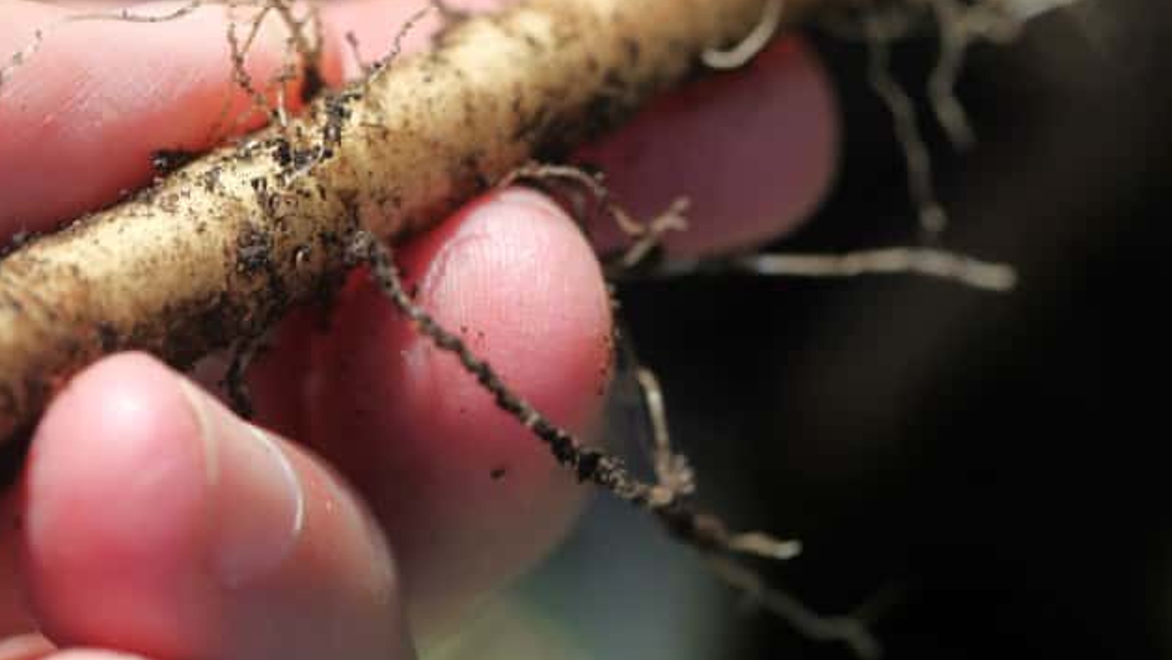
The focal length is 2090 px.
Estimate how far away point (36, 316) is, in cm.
11.5
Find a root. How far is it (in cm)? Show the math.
Position in the image: (617, 472)
Opposite edges: (353, 258), (872, 655)
Size in the image = √((872 - 353)² + (655 - 258)²) = 653 px
Real size ≈ 4.0 cm
Depth = focal length · real size / size in the image = 2090 · 4.0 / 653 = 12.8 cm
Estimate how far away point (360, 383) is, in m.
0.130
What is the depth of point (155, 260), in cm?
12.0
